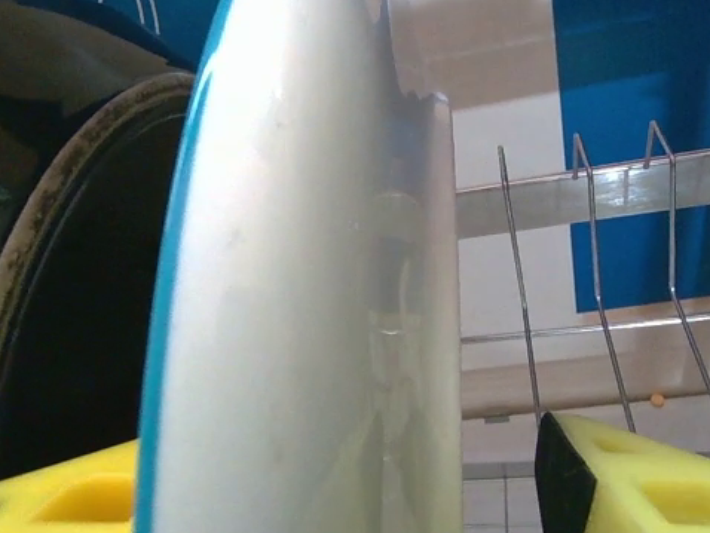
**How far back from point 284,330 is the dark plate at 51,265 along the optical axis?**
Approx. 4.0 cm.

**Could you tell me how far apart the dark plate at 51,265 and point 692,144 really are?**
Approx. 35.6 cm.

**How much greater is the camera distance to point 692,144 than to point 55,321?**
Approx. 24.5 cm.

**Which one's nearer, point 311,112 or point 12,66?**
Point 311,112.

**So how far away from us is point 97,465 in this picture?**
Approx. 7.6 cm.

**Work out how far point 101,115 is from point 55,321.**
Approx. 3.7 cm.

